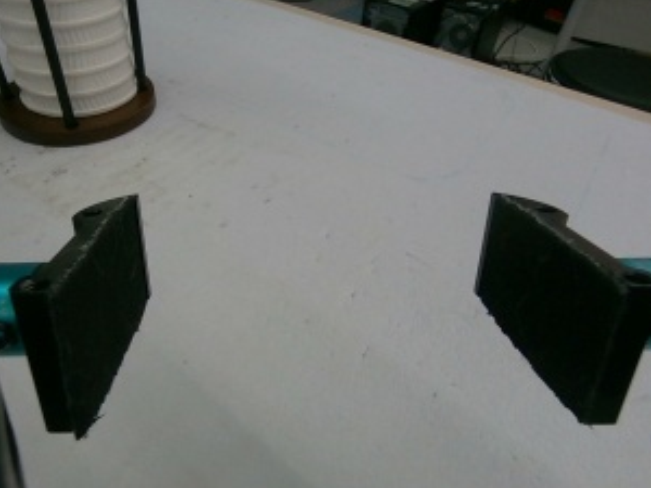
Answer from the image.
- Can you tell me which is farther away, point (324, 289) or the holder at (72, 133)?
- The holder at (72, 133).
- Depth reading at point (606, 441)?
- 7.4 in.
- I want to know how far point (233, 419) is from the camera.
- 6.8 in.
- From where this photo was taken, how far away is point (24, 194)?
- 9.8 in.
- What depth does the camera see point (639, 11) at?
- 61.3 in.
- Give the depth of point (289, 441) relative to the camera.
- 6.7 in.
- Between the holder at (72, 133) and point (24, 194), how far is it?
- 2.1 in.
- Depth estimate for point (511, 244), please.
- 4.1 in.
